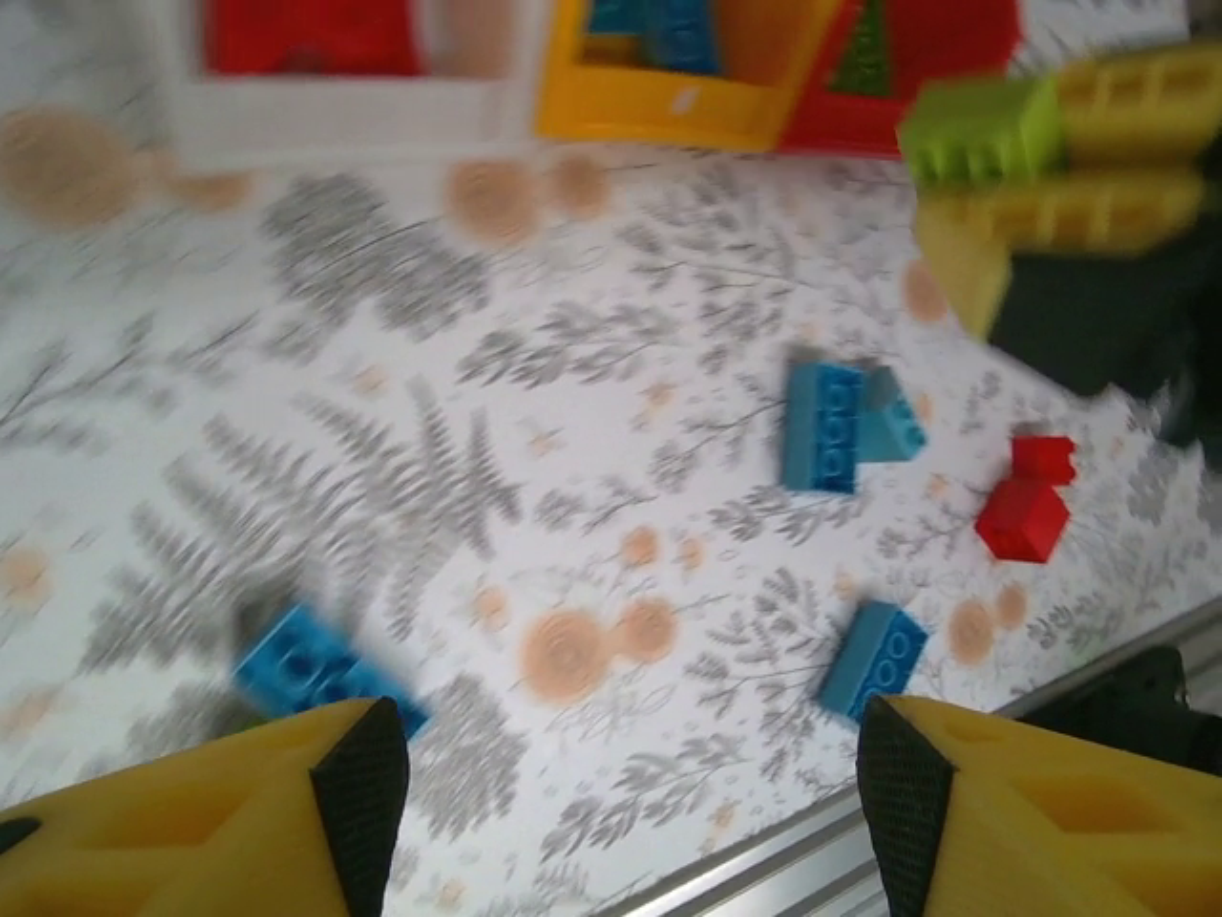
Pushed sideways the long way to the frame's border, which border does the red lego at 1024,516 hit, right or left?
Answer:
left
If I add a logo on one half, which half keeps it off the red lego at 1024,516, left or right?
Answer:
left
